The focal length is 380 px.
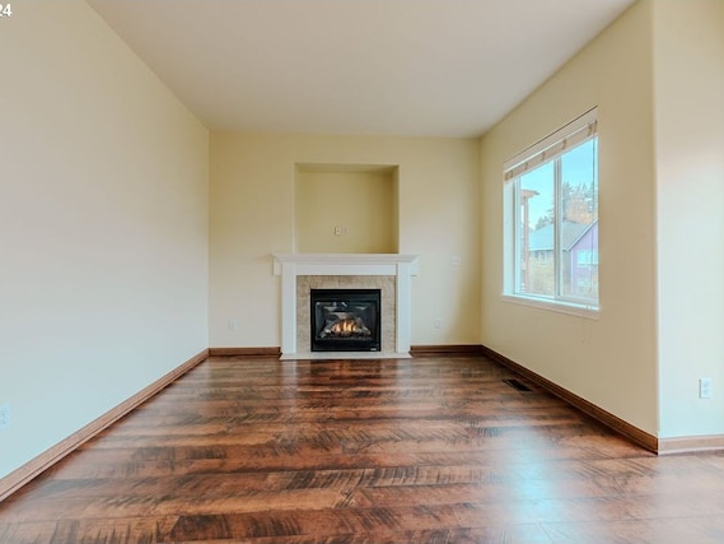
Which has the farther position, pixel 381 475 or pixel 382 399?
pixel 382 399

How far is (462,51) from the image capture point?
8.68 ft

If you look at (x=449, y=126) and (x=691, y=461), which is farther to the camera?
(x=449, y=126)

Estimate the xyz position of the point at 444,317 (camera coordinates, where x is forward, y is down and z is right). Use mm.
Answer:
(4576, 556, 1002)

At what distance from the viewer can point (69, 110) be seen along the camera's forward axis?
6.87 feet

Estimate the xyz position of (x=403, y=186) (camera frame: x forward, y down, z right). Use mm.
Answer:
(4479, -1012, 498)

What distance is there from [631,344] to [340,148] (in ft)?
11.1

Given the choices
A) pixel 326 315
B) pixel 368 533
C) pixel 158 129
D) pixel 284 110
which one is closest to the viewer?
pixel 368 533

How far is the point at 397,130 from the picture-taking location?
4241 mm

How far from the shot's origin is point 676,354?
2083mm

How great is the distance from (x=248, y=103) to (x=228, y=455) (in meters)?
2.98

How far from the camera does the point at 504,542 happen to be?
1.41 m

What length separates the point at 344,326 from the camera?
4.60 meters

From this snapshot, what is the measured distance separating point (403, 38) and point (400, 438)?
2546 mm

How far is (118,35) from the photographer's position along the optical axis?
8.16 ft

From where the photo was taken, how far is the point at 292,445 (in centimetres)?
216

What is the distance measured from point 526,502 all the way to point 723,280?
165 centimetres

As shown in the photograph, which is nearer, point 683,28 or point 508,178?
point 683,28

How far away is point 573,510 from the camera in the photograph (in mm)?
1597

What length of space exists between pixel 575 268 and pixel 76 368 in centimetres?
341

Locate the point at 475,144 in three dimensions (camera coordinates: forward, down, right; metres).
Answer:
(4.57, -1.54, 1.37)

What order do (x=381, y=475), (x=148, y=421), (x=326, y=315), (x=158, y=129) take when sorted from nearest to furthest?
(x=381, y=475)
(x=148, y=421)
(x=158, y=129)
(x=326, y=315)

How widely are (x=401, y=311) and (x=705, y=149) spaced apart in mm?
3030
